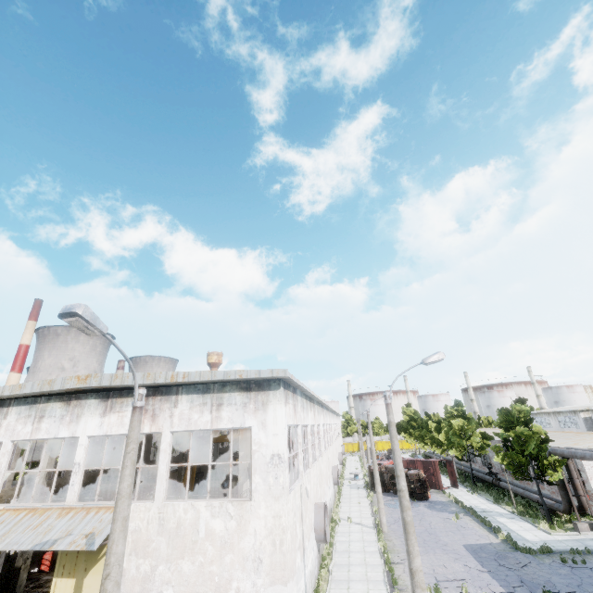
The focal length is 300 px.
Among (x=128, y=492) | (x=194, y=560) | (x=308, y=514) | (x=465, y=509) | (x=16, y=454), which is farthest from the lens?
(x=465, y=509)

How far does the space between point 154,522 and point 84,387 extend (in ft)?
22.4

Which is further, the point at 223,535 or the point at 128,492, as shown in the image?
the point at 223,535

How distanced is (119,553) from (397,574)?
57.8 ft

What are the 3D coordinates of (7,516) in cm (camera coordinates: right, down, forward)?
(-1199, 914, 1231)

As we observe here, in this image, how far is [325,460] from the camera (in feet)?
93.0

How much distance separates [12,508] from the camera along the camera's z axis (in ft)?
41.9

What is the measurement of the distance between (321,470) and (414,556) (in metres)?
15.7

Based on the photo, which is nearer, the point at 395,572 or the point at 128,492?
the point at 128,492

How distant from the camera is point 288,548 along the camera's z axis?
36.3ft

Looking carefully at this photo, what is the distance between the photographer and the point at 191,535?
1134cm

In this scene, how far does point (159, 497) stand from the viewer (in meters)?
12.0

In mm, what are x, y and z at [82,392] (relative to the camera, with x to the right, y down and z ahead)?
(-10540, 4733, 14633)

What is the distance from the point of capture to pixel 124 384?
1353 centimetres

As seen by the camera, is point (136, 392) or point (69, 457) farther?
point (69, 457)

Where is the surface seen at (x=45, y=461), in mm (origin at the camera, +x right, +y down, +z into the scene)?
(-15018, 9910, 17766)

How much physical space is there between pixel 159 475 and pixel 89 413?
187 inches

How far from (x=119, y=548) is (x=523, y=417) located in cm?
2938

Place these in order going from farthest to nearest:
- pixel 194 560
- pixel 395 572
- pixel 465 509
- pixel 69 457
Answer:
pixel 465 509 > pixel 69 457 > pixel 395 572 > pixel 194 560

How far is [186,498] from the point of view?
12.0 m

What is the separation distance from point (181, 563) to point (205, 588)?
4.01 ft

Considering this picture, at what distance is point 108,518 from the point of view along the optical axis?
11508mm

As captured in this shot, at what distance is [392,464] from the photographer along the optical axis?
38.9 meters
